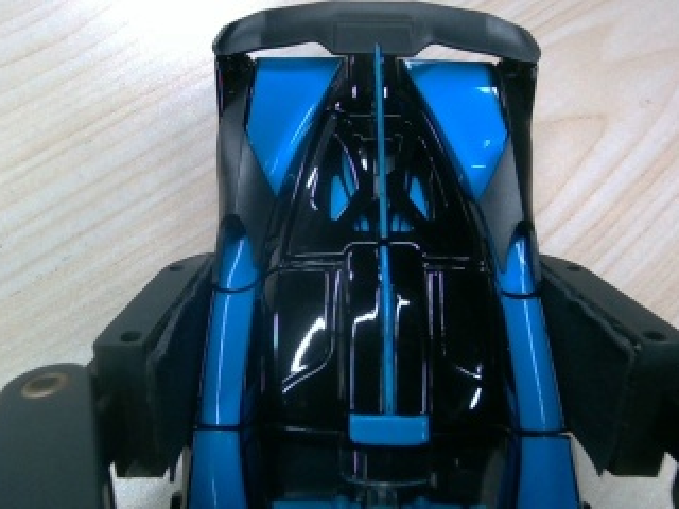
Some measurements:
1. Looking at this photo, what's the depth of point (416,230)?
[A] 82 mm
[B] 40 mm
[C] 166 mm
[A]
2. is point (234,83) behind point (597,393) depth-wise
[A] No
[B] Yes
[B]
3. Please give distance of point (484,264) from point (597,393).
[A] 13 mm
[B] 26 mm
[B]
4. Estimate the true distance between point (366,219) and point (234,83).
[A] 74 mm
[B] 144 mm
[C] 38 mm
[C]
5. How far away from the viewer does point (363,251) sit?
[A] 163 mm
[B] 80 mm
[B]
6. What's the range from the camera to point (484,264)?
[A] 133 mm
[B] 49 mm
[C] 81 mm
[C]
